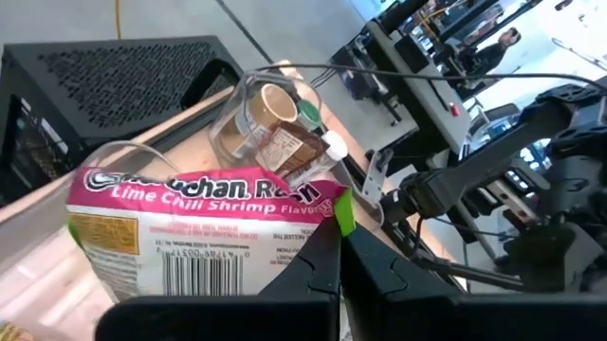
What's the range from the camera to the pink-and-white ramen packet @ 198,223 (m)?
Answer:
~0.105m
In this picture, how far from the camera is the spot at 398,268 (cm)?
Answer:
~6.7cm
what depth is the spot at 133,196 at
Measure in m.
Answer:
~0.109m
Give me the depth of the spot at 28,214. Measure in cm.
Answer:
~21.1cm
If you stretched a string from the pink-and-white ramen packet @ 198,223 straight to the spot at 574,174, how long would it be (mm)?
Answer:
~343mm
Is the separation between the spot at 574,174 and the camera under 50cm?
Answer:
yes
